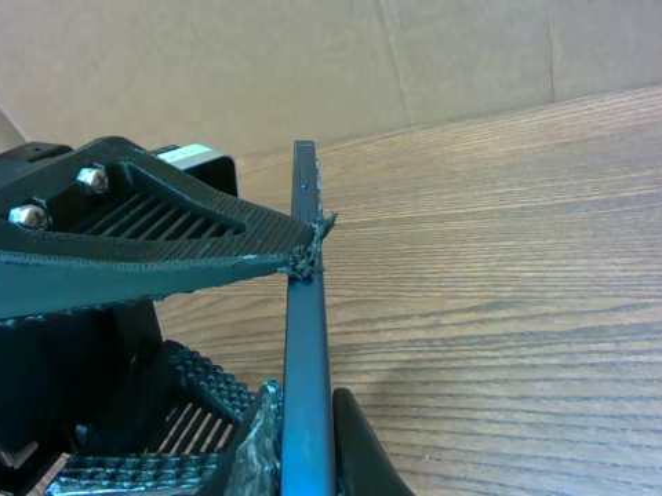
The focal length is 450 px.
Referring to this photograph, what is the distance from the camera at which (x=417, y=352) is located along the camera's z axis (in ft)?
0.929

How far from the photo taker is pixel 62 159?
0.111 meters

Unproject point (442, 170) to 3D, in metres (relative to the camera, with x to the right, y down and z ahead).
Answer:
(0.105, -0.074, 0.425)

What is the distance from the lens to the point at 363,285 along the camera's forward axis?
34.6 cm

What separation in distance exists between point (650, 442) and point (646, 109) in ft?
0.979

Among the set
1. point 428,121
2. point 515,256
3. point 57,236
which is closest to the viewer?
point 57,236

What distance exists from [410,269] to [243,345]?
14.1 cm

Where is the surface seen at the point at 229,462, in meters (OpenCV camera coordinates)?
(-0.014, 0.030, 0.063)

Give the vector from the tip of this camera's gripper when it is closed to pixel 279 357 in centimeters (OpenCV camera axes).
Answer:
(-3.5, 4.4, 22.6)

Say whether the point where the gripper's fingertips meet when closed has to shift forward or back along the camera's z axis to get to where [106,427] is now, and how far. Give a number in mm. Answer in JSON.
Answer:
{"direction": "forward", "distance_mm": 54}

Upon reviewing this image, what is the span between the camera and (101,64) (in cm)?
58.4

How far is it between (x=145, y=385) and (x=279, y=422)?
10.8cm

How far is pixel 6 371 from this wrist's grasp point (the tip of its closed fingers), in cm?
8.8

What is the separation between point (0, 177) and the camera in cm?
10.5

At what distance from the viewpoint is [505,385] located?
24.7cm

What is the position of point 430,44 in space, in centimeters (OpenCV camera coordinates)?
(9.9, -20.2, 44.5)

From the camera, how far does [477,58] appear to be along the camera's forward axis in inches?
17.31

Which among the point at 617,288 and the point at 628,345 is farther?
the point at 617,288

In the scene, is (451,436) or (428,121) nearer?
(451,436)

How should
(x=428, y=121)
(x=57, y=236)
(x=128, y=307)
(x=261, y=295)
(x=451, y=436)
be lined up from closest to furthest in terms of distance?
(x=57, y=236) < (x=128, y=307) < (x=451, y=436) < (x=261, y=295) < (x=428, y=121)

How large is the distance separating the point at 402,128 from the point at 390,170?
83mm

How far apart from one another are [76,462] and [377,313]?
0.216m

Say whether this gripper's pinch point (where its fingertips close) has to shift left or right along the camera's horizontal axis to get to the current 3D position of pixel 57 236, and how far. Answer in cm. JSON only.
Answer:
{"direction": "left", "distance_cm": 5.3}

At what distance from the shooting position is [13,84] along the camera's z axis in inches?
25.92

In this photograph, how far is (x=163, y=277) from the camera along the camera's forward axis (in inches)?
3.45

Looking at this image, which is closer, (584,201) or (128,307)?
(128,307)

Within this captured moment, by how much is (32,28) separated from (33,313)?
667 mm
